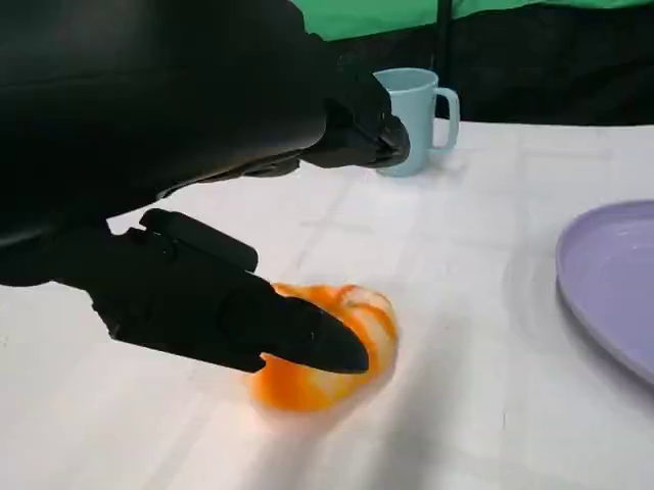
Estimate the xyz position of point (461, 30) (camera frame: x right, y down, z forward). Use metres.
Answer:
(0.224, -0.378, 0.692)

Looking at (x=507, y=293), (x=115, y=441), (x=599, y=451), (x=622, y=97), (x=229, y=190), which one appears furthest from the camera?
(x=622, y=97)

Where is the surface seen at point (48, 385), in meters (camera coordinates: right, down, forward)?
(-0.202, 0.099, 0.283)

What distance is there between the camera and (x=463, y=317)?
0.289 metres

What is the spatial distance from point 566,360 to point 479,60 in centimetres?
61.7

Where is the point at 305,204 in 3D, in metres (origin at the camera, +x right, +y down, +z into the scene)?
(-0.029, -0.045, 0.431)

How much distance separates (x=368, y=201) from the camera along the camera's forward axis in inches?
16.65

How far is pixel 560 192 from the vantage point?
15.61 inches

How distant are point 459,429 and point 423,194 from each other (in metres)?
0.253

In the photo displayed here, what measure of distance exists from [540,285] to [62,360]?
36.5cm

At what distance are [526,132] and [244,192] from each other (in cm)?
36.1

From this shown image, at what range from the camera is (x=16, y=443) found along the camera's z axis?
9.87 inches

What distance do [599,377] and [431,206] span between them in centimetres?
21.1

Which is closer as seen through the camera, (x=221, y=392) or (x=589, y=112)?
(x=221, y=392)

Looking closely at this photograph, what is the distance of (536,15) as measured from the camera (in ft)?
2.119

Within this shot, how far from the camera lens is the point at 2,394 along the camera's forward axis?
28.1 cm

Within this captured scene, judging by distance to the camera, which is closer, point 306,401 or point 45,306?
point 306,401

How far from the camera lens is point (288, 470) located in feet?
0.721

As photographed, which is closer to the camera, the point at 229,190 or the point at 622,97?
the point at 229,190

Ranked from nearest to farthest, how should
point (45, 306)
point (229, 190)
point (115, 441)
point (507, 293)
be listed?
point (115, 441) < point (507, 293) < point (45, 306) < point (229, 190)

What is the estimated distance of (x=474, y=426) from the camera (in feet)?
0.744

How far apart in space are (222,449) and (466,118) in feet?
2.306

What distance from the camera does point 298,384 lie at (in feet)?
0.769
